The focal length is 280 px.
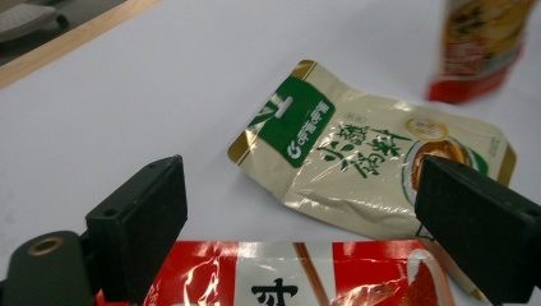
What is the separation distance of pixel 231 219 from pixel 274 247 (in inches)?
1.47

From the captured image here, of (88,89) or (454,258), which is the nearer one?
(454,258)

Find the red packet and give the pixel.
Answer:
(306, 281)

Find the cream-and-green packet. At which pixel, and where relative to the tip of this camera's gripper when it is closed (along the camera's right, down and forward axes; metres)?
(357, 166), offset (0.052, 0.002, 0.081)

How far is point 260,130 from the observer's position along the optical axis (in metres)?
0.198

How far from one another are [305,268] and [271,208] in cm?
4.8

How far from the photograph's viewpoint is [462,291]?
0.503ft

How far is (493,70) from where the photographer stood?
210 millimetres

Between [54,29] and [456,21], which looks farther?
[54,29]

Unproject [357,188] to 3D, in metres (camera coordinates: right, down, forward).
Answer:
(0.057, 0.023, 0.183)

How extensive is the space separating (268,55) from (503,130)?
0.211 metres

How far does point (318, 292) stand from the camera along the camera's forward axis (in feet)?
0.487

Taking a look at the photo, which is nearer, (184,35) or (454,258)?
(454,258)

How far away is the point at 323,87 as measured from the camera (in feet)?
0.776

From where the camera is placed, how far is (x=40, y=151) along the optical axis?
23.7 cm

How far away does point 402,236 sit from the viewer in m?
0.164

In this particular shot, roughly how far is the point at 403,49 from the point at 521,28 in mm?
93

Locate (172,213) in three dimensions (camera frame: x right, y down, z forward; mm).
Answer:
(-30, 19, 85)

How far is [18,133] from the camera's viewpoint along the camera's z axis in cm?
25.0
